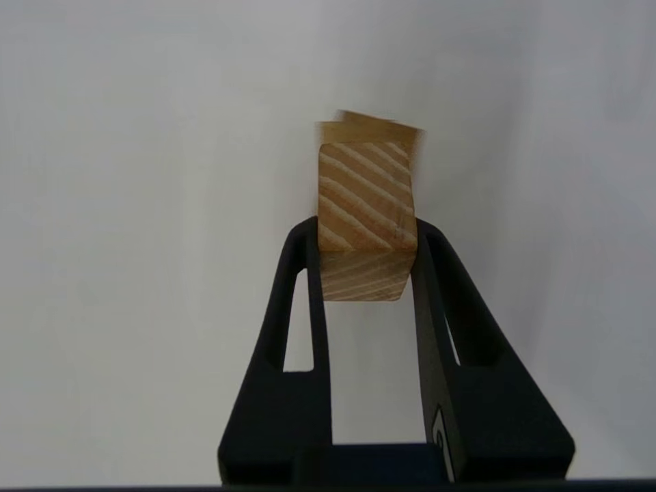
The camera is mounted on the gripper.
**Depth estimate for the surface at (x=362, y=429), please. (Unit: centimetres)**
23.6

**Depth estimate for the surface at (x=148, y=115), please. (Unit: centimetres)**
20.5

**Depth estimate for the surface at (x=50, y=195), please. (Unit: centimetres)**
21.8

**Depth estimate for the surface at (x=216, y=191), please. (Unit: centimetres)**
21.1

**Depth estimate for the surface at (x=227, y=332), please. (Unit: centimetres)**
22.8

**Depth estimate for the surface at (x=654, y=289), please. (Unit: centimetres)**
20.5

